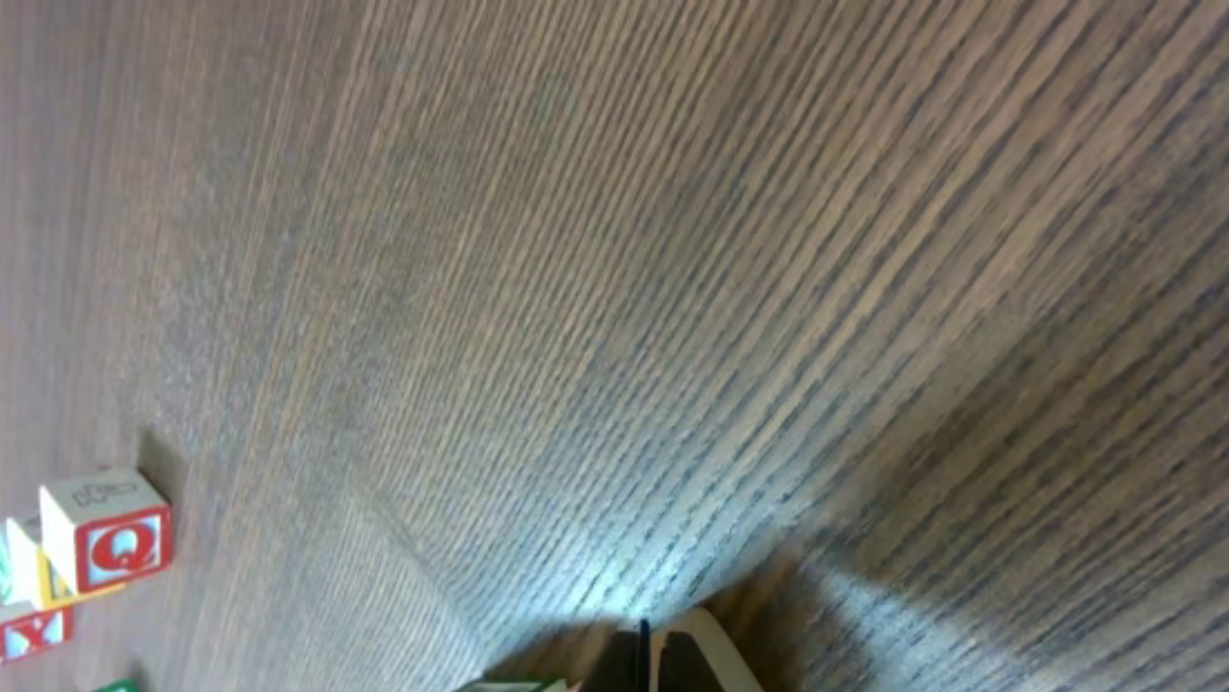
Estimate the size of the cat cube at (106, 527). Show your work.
Actual size ≈ 3.9 cm
Endpoints: (95, 476), (119, 582)
Size in pixels = √((119 - 95)² + (582 - 476)²) = 109 px
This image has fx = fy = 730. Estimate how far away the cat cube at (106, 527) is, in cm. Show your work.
Depth = focal length · actual size / size in pixels = 730 · 3.9 / 109 = 26.1 cm
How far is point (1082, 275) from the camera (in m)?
0.084
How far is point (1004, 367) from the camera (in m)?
0.091
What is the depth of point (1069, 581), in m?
0.090
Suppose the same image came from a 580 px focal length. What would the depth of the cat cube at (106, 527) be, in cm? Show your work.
Depth = focal length · actual size / size in pixels = 580 · 3.9 / 109 = 20.8 cm
